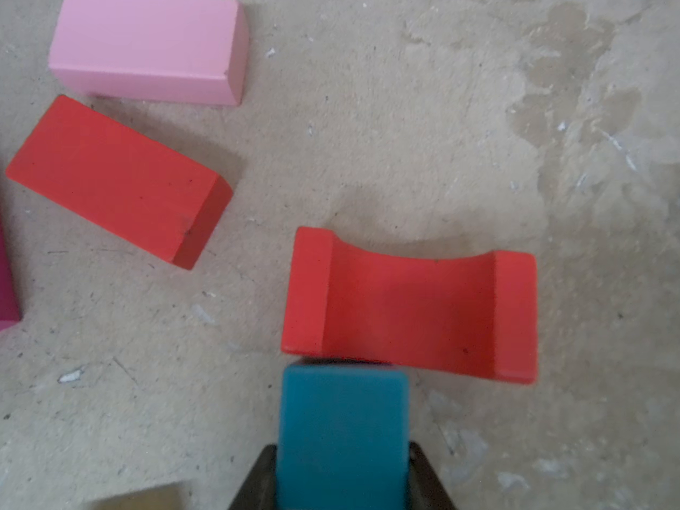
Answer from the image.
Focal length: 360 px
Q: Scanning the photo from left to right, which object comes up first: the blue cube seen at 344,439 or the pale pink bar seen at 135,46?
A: the pale pink bar
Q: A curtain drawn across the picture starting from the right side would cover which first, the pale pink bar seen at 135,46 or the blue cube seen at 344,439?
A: the blue cube
